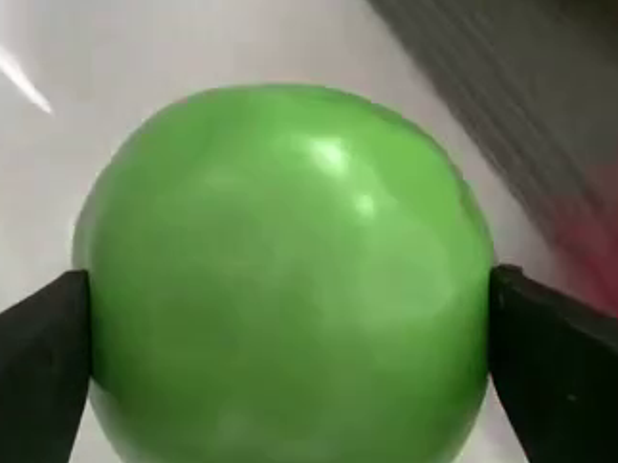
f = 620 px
Depth of the green apple near (287, 297) from the viewer?
[A] 1.7 inches
[B] 3.5 inches
[C] 7.2 inches
[D] 0.8 inches
B
How far from the green apple near (287, 297) is the spot at (81, 308)?
[A] 0.6 inches
[B] 1.2 inches
B
What is the depth value of the spot at (58, 2)?
[A] 5.1 inches
[B] 2.5 inches
[C] 10.4 inches
[D] 21.4 inches
C
What's the depth of the spot at (414, 268) in this frame?
[A] 1.0 inches
[B] 3.7 inches
[C] 2.4 inches
[D] 1.6 inches
B
Can you tell how far the spot at (268, 242) is from the camera?
[A] 3.5 inches
[B] 5.0 inches
A
Distance of the spot at (81, 308) from the lens?
[A] 3.6 inches
[B] 7.2 inches
A
